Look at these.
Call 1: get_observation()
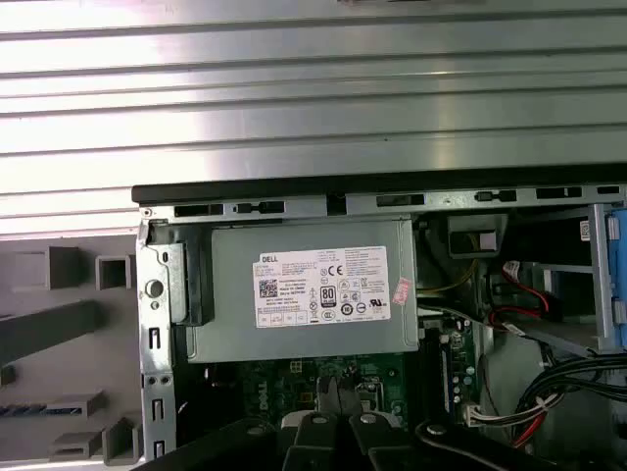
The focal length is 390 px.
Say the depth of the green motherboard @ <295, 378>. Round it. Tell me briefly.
Looks like 36 centimetres.
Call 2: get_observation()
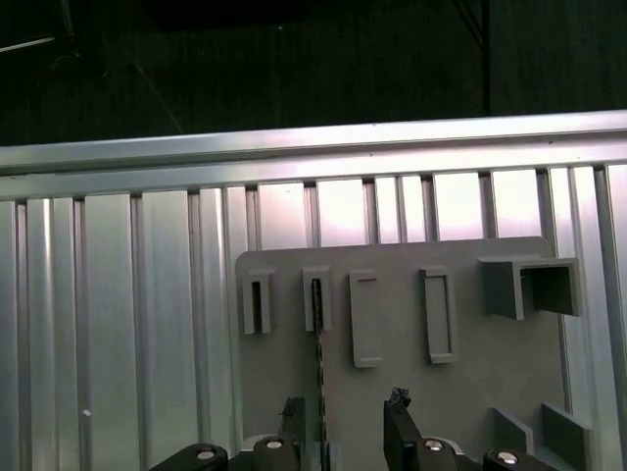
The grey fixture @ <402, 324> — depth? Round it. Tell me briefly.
It's 25 centimetres away.
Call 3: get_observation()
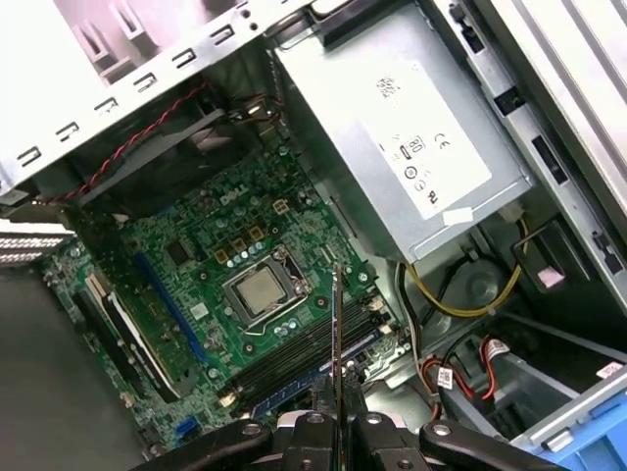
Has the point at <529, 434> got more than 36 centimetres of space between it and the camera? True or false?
False
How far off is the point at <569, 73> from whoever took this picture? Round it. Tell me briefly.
The camera is 18 centimetres from the point at <569, 73>.
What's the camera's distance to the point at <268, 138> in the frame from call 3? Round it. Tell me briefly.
Approximately 33 centimetres.
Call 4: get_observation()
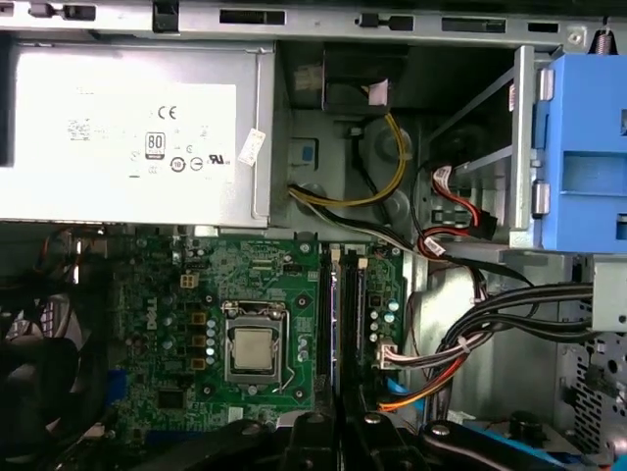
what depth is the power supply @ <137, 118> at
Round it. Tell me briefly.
The camera is 17 centimetres from the power supply @ <137, 118>.
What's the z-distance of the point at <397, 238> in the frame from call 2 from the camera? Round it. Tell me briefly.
Approximately 26 centimetres.
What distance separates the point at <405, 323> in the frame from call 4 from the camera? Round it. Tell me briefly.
It's roughly 32 centimetres from the lens.
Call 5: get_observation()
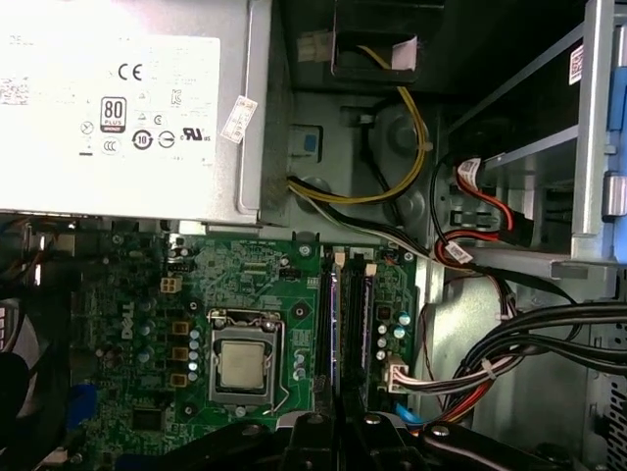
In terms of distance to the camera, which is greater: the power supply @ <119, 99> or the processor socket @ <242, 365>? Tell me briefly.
It's the processor socket.
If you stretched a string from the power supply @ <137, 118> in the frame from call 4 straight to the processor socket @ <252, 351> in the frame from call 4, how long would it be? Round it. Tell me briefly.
~20 centimetres
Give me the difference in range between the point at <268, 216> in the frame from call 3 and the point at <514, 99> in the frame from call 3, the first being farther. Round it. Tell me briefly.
Close to 14 centimetres.
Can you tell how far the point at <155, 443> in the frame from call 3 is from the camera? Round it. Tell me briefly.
33 centimetres from the camera.
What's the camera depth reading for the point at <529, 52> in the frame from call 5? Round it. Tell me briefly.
Around 17 centimetres.
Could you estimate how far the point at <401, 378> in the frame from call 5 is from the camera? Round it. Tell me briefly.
It's about 24 centimetres away.
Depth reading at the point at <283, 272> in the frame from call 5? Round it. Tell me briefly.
Estimated at 27 centimetres.
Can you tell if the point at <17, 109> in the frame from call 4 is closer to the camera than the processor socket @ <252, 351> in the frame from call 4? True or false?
True
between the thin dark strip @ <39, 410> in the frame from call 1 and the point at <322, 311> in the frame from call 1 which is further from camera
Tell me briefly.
The thin dark strip @ <39, 410> in the frame from call 1 is further.
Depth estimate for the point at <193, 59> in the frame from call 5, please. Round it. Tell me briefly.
It's about 13 centimetres away.
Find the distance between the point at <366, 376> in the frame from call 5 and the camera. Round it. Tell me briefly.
It's about 26 centimetres away.
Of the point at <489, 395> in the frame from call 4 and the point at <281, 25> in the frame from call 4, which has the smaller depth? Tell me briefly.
The nearer one is the point at <281, 25> in the frame from call 4.
